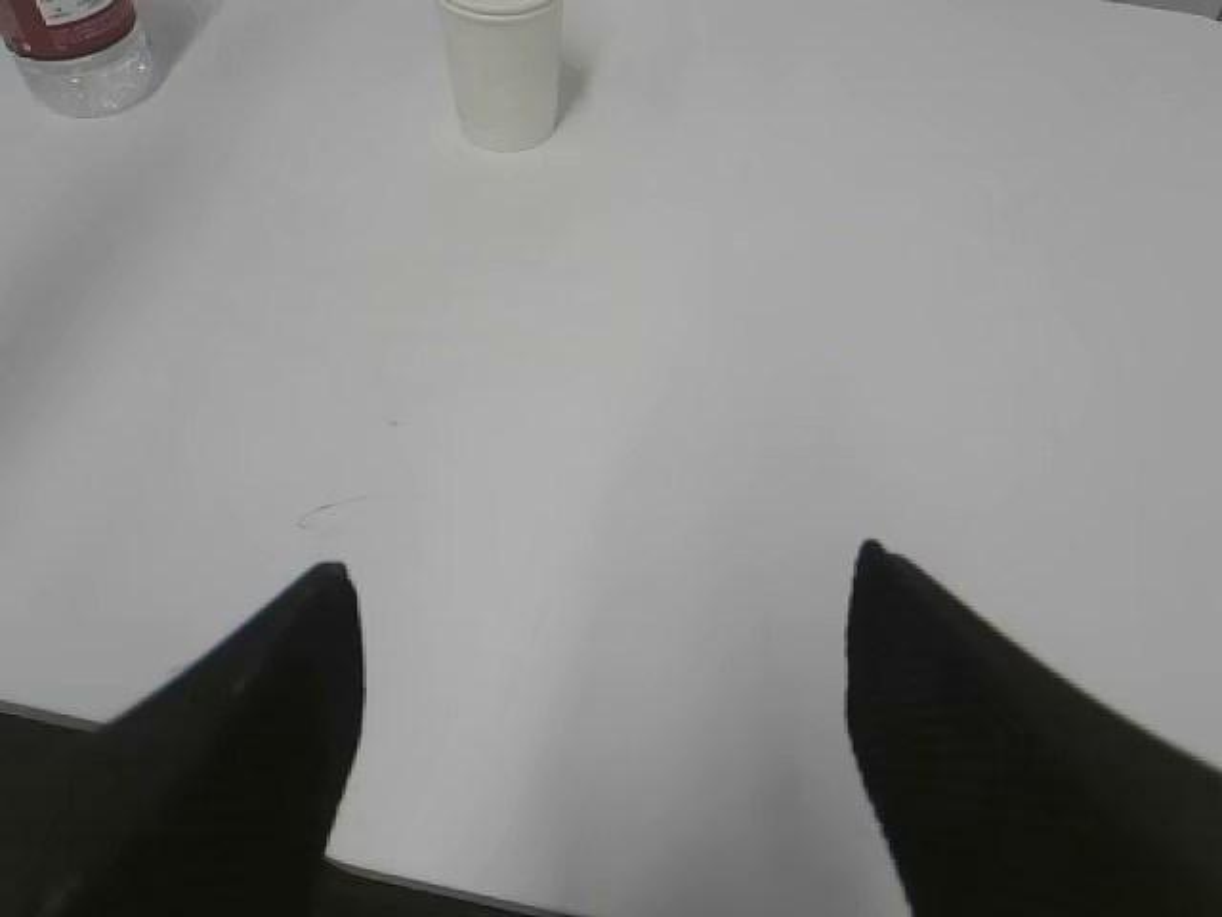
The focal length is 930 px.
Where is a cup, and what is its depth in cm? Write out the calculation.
Pixel: (503, 42)
Opposite edges: (451, 76), (558, 76)
Span in the image = 558 − 451 = 107 px
Real span ≈ 5.3 cm
Distance from the camera = focal length × real span ÷ span in the image = 930 × 5.3 ÷ 107 = 46.1 cm
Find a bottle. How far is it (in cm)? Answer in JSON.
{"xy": [83, 56], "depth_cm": 46.5}
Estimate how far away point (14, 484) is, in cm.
36.7
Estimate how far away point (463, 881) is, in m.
0.29
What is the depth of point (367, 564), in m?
0.35
